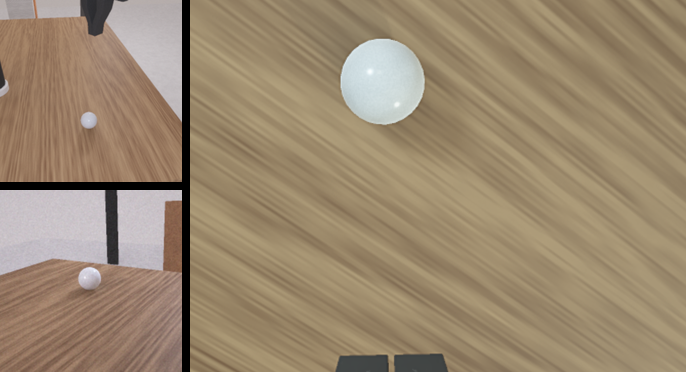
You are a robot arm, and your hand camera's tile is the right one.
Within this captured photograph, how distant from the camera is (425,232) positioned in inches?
13.77

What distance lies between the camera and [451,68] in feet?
1.049

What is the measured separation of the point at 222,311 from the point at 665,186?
0.260m

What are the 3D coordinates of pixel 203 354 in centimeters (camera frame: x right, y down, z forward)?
(-14.0, 10.1, 36.4)

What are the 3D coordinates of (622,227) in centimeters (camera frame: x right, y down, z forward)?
(10.4, 2.4, 36.1)

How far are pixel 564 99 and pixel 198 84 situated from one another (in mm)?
187

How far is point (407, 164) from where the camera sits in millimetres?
335

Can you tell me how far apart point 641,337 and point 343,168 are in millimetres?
209

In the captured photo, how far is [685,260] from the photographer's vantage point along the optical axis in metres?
0.372

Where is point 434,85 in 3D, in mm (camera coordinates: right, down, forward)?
(-2, -51, 322)

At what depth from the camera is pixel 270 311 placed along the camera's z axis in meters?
0.358

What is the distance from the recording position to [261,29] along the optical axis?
0.996 feet

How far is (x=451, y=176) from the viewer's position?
340 millimetres

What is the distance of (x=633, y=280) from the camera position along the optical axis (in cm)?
37.3

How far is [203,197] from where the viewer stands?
330 mm
